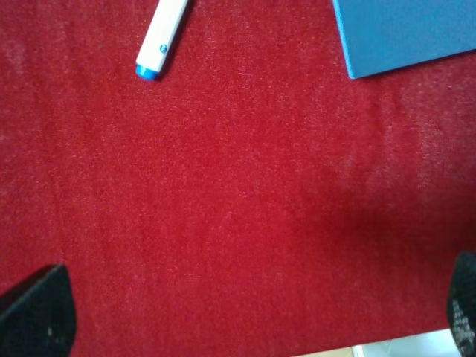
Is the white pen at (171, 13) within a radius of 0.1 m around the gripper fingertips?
No.
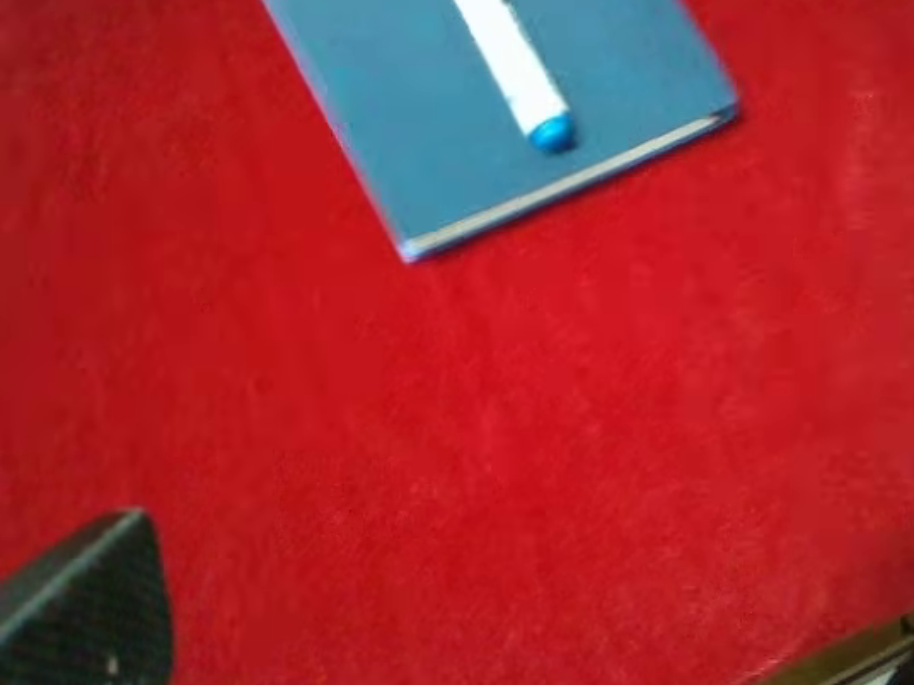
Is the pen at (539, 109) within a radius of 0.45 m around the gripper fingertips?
Yes.
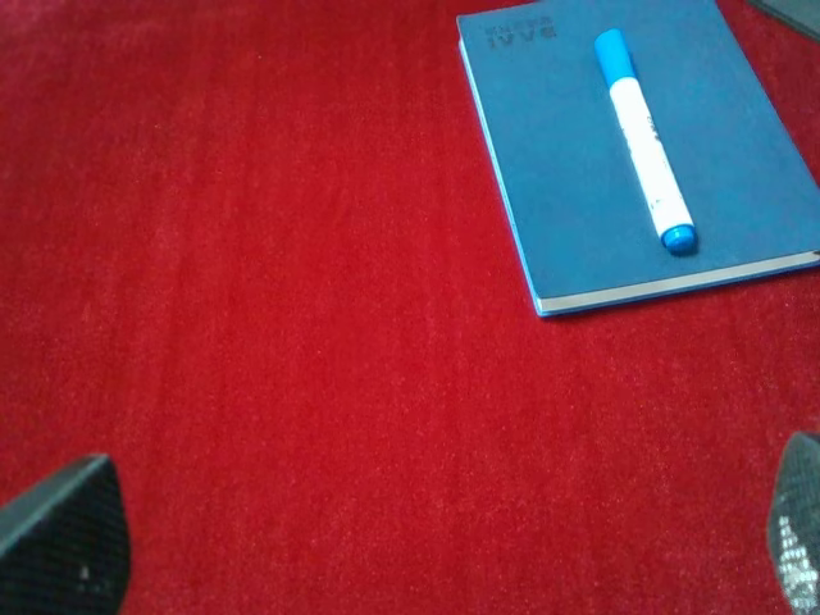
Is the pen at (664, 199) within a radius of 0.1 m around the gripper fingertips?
No.
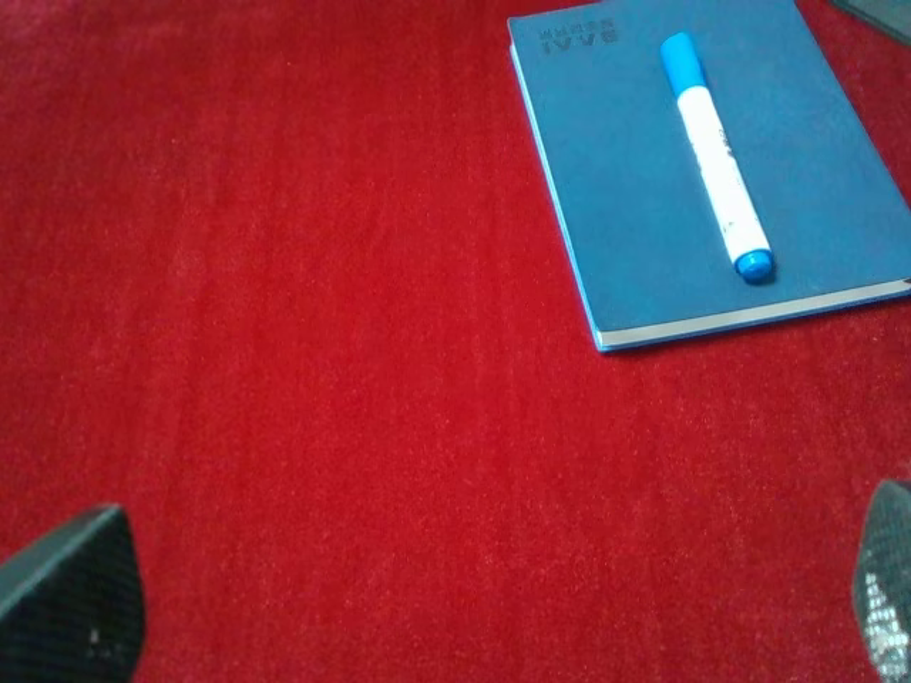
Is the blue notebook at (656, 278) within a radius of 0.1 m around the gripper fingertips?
No.
